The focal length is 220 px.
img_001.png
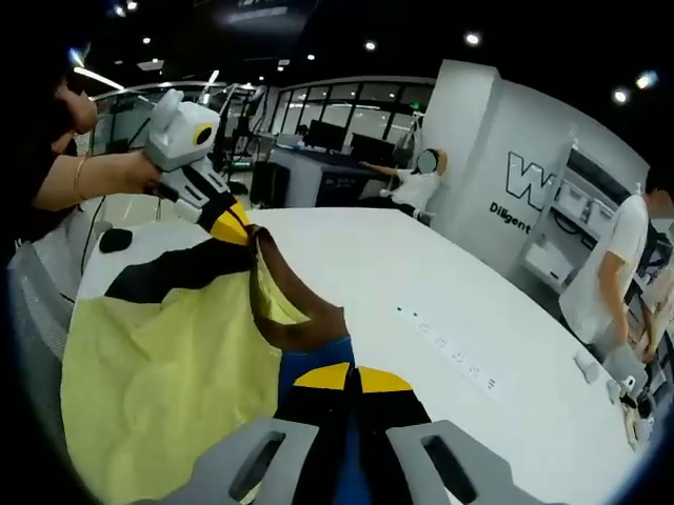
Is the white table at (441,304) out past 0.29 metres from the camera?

yep

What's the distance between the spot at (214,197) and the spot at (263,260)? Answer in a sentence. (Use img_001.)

A string stretched from the spot at (214,197) to the spot at (263,260) would measure 0.11 metres.

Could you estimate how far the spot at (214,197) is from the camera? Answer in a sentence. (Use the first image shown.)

Along the camera's viewing axis, the spot at (214,197) is 0.21 metres out.

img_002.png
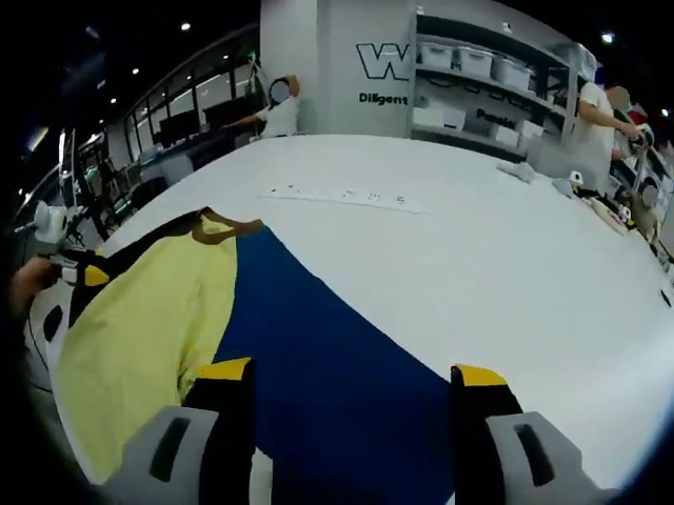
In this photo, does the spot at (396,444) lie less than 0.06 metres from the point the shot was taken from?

nope

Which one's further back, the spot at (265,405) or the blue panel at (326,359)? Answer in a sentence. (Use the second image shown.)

Of the spot at (265,405) and the blue panel at (326,359), the more distant from the viewpoint is the blue panel at (326,359).

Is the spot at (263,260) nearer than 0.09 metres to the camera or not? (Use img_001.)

nope

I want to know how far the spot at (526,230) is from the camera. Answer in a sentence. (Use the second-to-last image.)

From where the picture was taken, the spot at (526,230) is about 1.79 metres away.

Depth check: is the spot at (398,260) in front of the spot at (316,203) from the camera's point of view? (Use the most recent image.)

yep

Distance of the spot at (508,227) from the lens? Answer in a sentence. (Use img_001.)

As far as I can tell, the spot at (508,227) is 1.94 metres from the camera.

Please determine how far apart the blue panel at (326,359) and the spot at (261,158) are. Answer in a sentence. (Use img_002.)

The blue panel at (326,359) and the spot at (261,158) are 0.64 metres apart.

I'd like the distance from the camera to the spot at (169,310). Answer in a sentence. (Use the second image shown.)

Relative to the camera, the spot at (169,310) sits at a depth of 0.18 metres.

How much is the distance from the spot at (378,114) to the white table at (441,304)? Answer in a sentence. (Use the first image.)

The real-world distance between the spot at (378,114) and the white table at (441,304) is approximately 3.95 metres.

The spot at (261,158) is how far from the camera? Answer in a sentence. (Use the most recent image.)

The spot at (261,158) has a depth from the camera of 0.59 metres.

